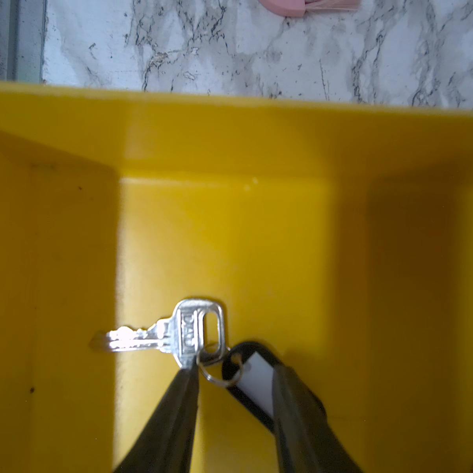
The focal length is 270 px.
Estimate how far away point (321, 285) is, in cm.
10.6
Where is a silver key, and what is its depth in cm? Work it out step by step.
Pixel: (175, 336)
Edge pixels: (91, 340), (224, 330)
Apparent size = sqrt((224 - 91)^2 + (340 - 330)^2) = 133 px
Physical size: about 5.2 cm
Distance from the camera = focal length * physical size / apparent size = 270 * 5.2 / 133 = 10.6 cm
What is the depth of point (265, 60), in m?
0.263
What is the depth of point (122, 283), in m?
0.104
